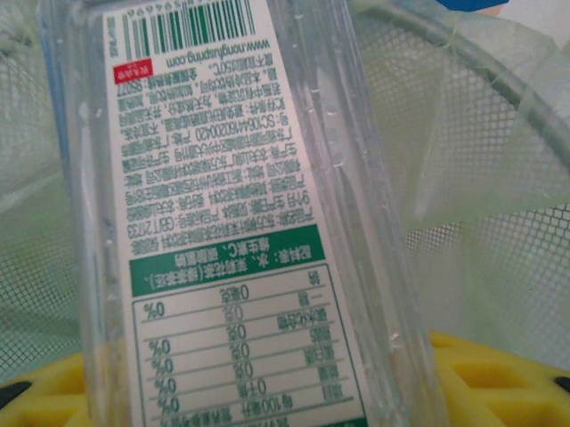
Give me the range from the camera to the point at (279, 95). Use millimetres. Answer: ~69 millimetres
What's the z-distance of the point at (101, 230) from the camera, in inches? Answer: ~2.5 inches
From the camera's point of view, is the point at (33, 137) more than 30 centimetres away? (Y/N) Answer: N
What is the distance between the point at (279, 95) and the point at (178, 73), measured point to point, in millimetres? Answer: ~21 millimetres
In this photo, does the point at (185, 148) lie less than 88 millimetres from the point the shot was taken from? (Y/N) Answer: Y
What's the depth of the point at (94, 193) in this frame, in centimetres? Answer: ~6.5 centimetres
